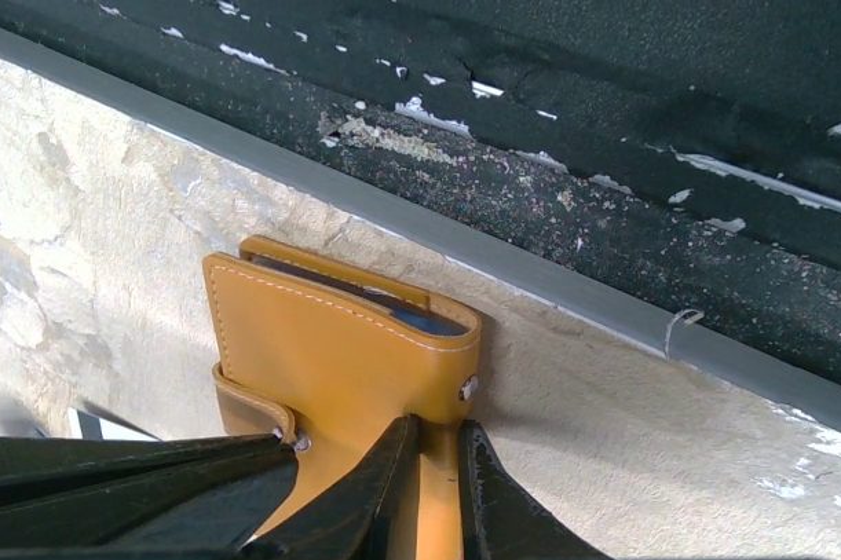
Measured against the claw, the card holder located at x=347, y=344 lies left.
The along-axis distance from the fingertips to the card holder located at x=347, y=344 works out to 1.3 cm.
